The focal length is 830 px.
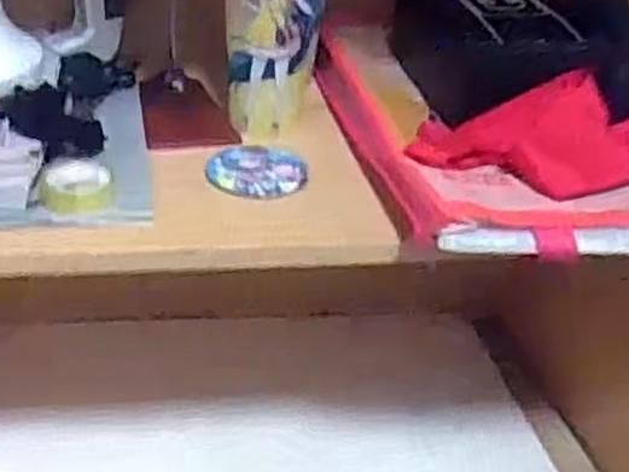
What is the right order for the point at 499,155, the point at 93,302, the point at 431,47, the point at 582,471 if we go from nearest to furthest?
the point at 499,155 < the point at 431,47 < the point at 582,471 < the point at 93,302

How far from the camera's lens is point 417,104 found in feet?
2.131

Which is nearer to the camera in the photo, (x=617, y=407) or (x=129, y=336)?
(x=617, y=407)

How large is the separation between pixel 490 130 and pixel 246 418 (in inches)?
14.07

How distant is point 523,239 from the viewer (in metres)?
0.500

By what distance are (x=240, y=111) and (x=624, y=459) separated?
450 mm

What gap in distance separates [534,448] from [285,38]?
0.457 m

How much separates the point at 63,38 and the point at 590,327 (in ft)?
1.729

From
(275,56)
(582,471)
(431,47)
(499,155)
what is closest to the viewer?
(499,155)

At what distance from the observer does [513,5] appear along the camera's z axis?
0.635 metres

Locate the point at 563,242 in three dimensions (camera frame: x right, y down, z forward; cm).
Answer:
(14.1, 0.4, 49.6)

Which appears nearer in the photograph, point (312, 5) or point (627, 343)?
point (312, 5)

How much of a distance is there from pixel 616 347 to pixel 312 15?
39.0 cm

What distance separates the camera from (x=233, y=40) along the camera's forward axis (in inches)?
24.01

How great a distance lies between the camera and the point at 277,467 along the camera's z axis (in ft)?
2.379

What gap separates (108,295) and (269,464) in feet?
0.893

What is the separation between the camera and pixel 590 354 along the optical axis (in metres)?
0.769

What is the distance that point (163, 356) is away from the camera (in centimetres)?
89.7

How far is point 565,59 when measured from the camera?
23.67 inches

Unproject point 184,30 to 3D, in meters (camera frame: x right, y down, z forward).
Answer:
(-0.113, -0.178, 0.711)

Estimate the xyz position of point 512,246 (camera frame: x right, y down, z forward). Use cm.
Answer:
(11.4, 0.6, 50.1)

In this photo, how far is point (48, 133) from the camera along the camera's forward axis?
567mm

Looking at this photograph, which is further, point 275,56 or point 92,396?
point 92,396
